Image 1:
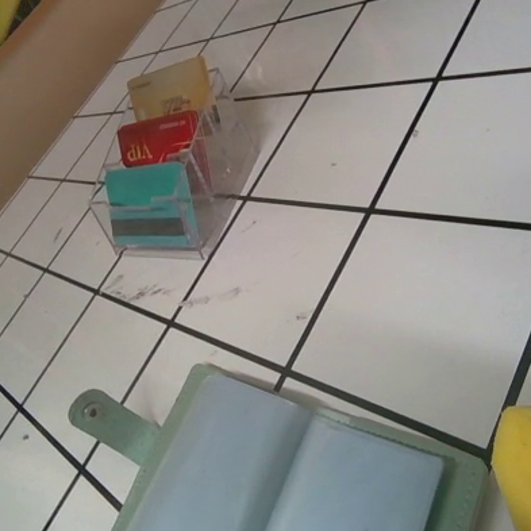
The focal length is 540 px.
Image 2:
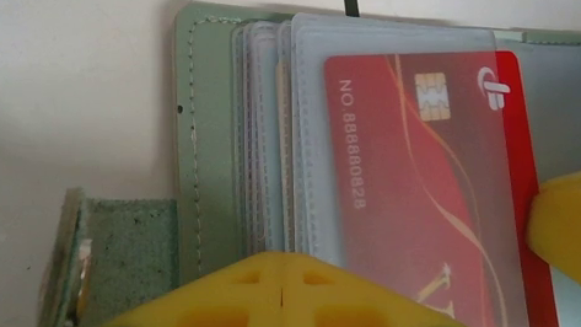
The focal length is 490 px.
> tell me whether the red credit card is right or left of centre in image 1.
left
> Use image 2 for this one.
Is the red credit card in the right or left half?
right
